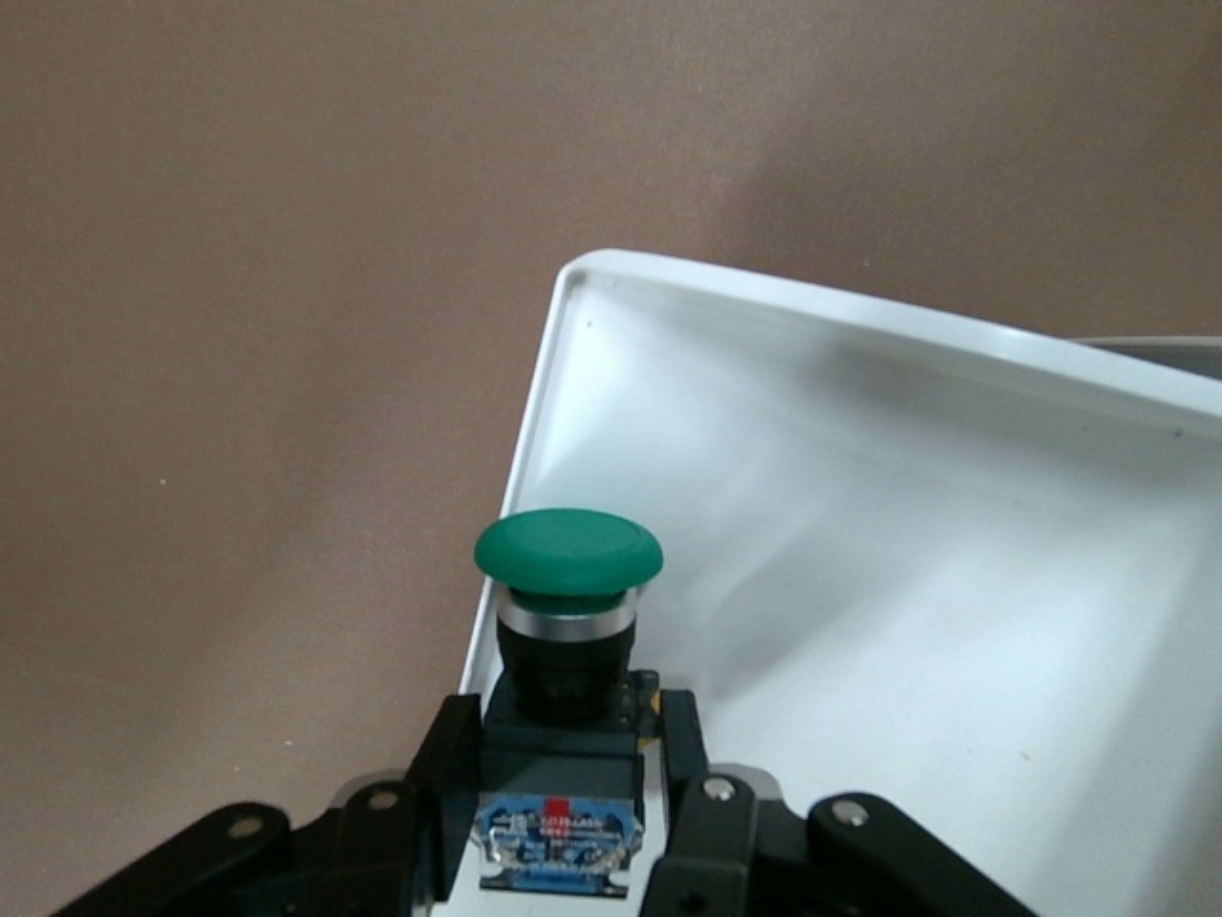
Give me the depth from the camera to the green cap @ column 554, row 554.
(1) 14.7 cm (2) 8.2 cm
1
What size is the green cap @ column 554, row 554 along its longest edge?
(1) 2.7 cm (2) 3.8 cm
2
